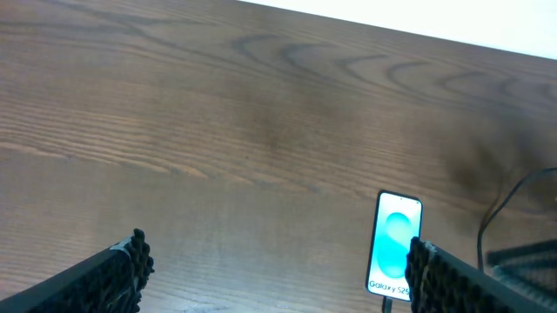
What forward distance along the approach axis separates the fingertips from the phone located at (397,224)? 29.0 cm.
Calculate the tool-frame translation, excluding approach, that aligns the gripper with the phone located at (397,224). Right: 18.8 cm, then down: 22.7 cm.
